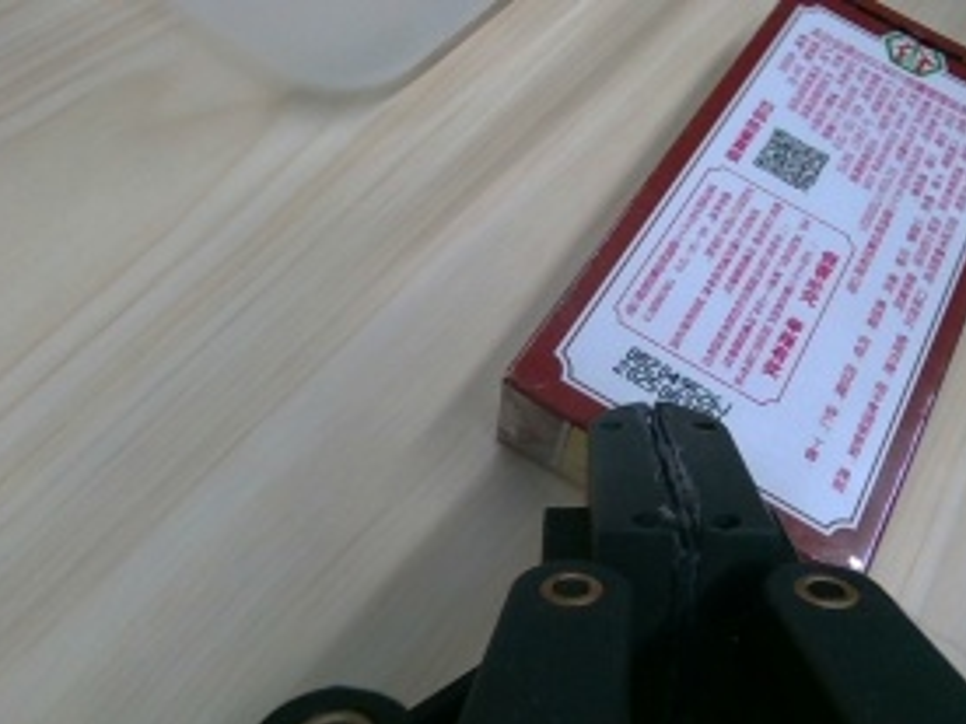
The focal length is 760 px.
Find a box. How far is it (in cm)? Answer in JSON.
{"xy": [771, 292], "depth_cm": 13.3}
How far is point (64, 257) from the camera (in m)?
0.132
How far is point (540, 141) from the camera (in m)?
0.160
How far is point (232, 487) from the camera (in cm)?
12.1
